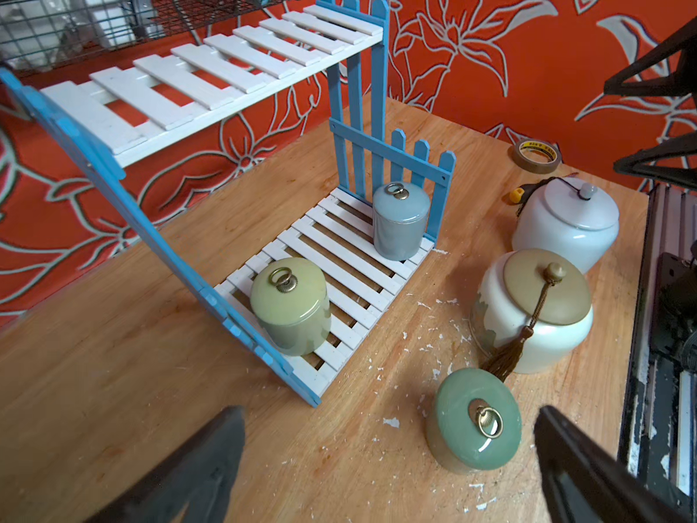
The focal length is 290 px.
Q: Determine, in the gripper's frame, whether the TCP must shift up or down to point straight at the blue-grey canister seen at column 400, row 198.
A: Down
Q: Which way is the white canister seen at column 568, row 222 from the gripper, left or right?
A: Right
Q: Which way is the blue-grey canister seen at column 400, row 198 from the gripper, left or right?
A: Right
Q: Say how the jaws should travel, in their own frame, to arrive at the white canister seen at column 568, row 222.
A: 24.4 cm to the right; 5.5 cm down; 30.4 cm forward
